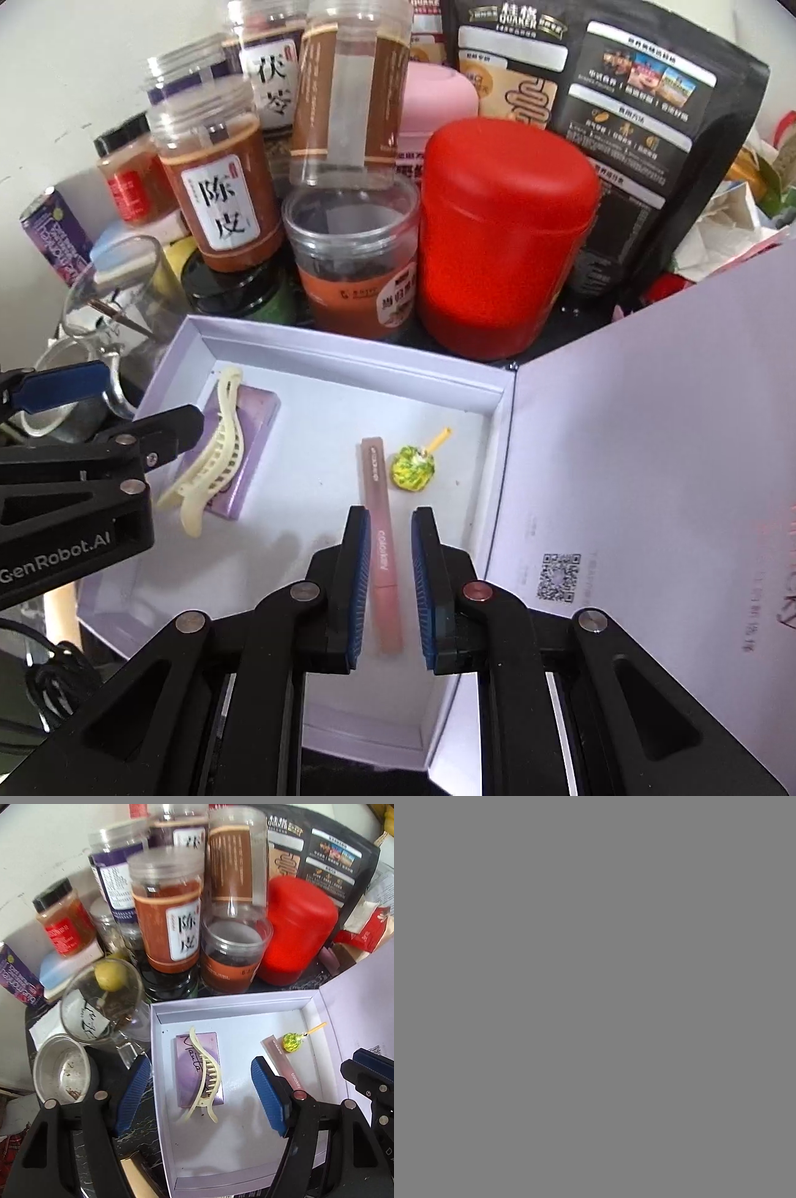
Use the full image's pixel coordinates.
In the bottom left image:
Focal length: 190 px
Euclidean distance the hair clip at (206, 1071) to the red canister at (296, 931) (cm): 18.9
Euclidean distance the spot at pixel (87, 1018) to the spot at pixel (121, 1005) (cm): 6.6
Euclidean distance the open box at (315, 1001) to the spot at pixel (196, 886) (cm): 21.1
